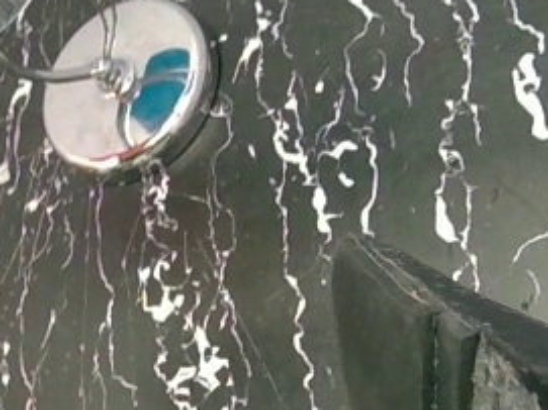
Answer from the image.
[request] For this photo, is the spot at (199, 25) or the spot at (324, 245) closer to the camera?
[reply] The spot at (324, 245)
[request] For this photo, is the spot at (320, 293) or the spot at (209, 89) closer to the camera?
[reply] The spot at (320, 293)
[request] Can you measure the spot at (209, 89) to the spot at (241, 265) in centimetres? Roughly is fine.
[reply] 13 centimeters
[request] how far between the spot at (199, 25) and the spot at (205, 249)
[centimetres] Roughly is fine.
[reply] 16 centimeters
